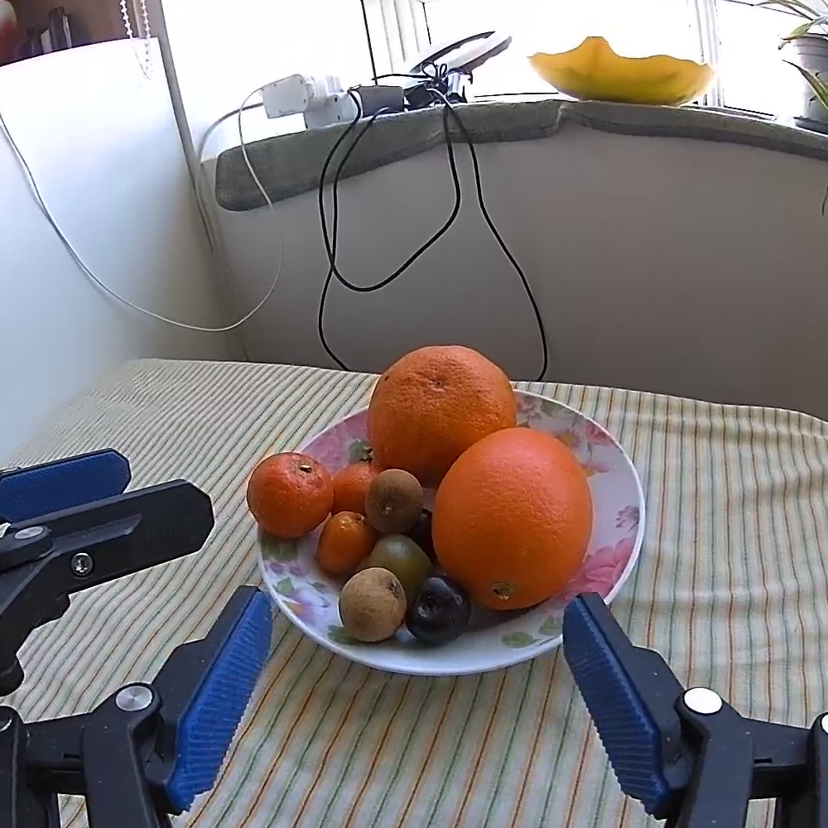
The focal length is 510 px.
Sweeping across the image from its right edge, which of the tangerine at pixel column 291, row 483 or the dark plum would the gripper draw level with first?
the dark plum
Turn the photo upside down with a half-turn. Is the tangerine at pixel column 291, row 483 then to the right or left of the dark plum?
right
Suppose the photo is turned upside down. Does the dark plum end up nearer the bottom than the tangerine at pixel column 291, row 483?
no
